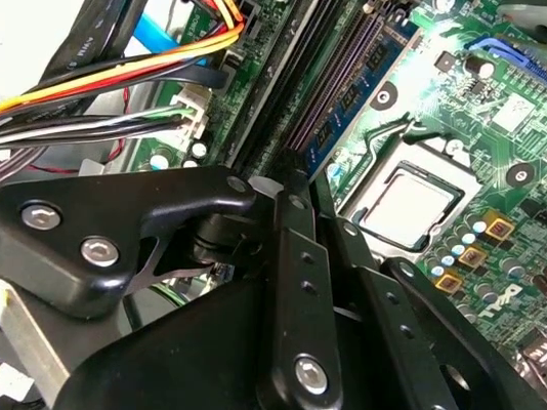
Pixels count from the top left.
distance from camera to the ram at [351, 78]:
15 cm.
